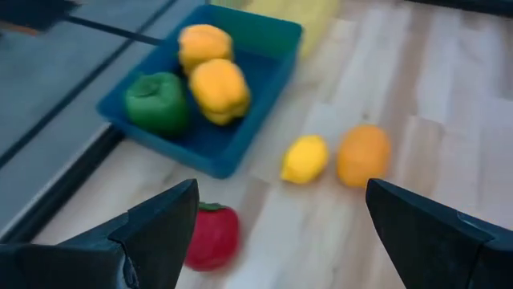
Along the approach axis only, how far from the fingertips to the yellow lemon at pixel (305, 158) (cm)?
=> 17.1 centimetres
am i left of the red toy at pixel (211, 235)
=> No
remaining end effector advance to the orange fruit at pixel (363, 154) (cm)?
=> 16.4 centimetres
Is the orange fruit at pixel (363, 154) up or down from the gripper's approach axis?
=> Down
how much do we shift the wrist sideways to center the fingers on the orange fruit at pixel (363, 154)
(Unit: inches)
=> 4.0 inches to the right
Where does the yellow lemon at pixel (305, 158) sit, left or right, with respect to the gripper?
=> Right
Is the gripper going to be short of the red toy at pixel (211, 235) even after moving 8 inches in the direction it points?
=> No
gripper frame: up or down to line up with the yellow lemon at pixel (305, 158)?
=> Down
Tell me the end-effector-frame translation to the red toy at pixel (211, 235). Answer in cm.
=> 5.3 centimetres to the left; 9.8 centimetres down; 9.4 centimetres forward
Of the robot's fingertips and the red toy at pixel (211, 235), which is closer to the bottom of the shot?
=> The red toy at pixel (211, 235)
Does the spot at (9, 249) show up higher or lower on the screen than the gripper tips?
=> Lower
